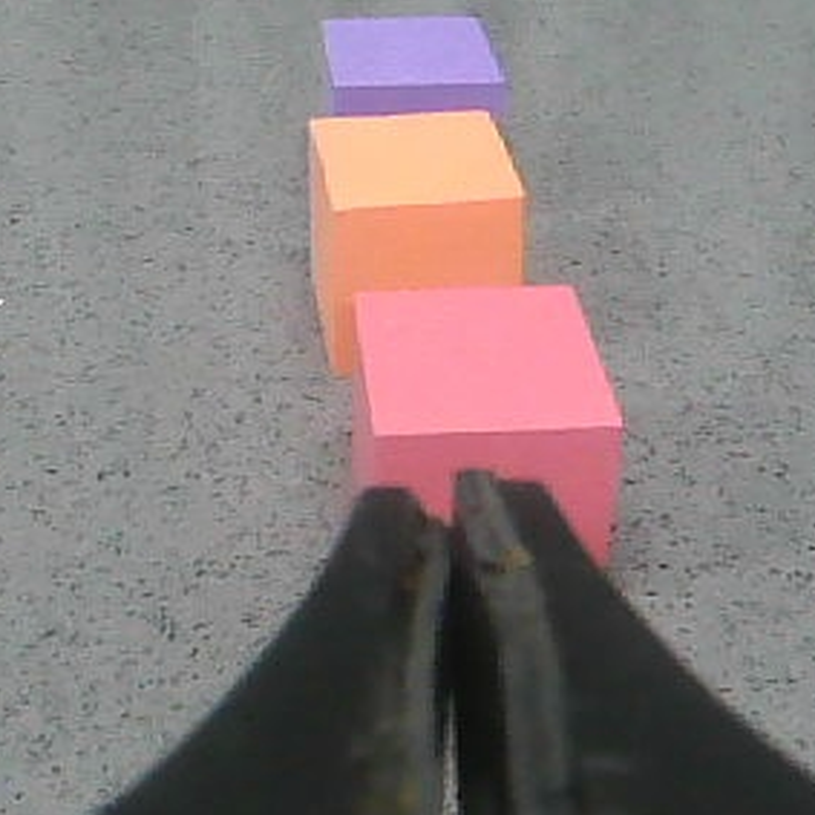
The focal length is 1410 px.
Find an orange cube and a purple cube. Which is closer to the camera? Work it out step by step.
Orange cube: at (416, 191), depth ≈ 42.2 cm
Purple cube: at (390, 61), depth ≈ 50.9 cm
Depths: 42.2 < 50.9
Closer: orange cube
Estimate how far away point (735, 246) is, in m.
0.523
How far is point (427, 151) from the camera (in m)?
0.446
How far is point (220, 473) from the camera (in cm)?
40.3
